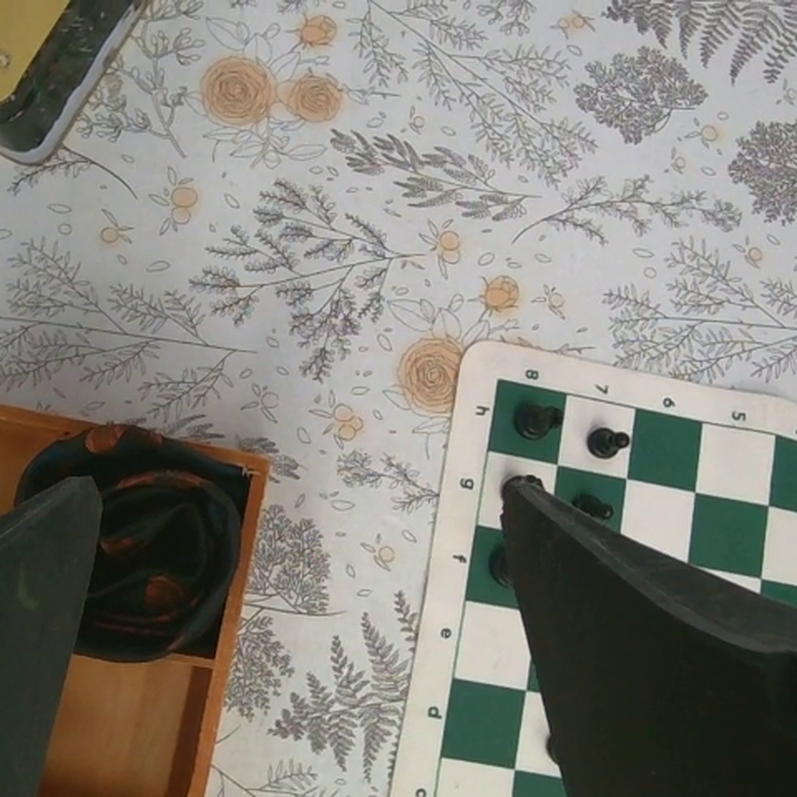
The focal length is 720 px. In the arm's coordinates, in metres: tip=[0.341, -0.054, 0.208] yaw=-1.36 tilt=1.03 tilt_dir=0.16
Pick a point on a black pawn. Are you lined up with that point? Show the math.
Black pawn: at (606, 440)
Going straight down, the gripper lands at: (274, 508)
Offset right in the picture ≈ 0.163 m
Offset up in the picture ≈ 0.034 m
Picture right, in the arm's axes = (cos(yaw), sin(yaw)) = (cos(-1.36), sin(-1.36)) = (0.209, -0.978)
Picture up, in the arm's axes = (-sin(yaw), cos(yaw)) = (0.978, 0.209)
Move = offset right × picture right + offset up × picture up = 0.163 × (0.209, -0.978) + 0.034 × (0.978, 0.209) = (0.067, -0.152) m
Target = tip + move = (0.341, -0.054) + (0.067, -0.152) = (0.408, -0.206) m
Length of the move = √(0.067² + (-0.152)²) = 0.166 m
Lined up (within 0.02 m)? 0.166 ≥ 0.02, so no
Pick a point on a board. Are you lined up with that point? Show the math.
Board: at (762, 485)
Going straight down, the gripper lands at: (274, 508)
Offset right in the picture ≈ 0.251 m
Offset up in the picture ≈ 0.013 m
Picture right, in the arm's axes = (cos(yaw), sin(yaw)) = (cos(-1.36), sin(-1.36)) = (0.209, -0.978)
Picture up, in the arm's axes = (-sin(yaw), cos(yaw)) = (0.978, 0.209)
Move = offset right × picture right + offset up × picture up = 0.251 × (0.209, -0.978) + 0.013 × (0.978, 0.209) = (0.065, -0.243) m
Target = tip + move = (0.341, -0.054) + (0.065, -0.243) = (0.406, -0.297) m
Length of the move = √(0.065² + (-0.243)²) = 0.252 m
Lined up (within 0.02 m)? 0.252 ≥ 0.02, so no
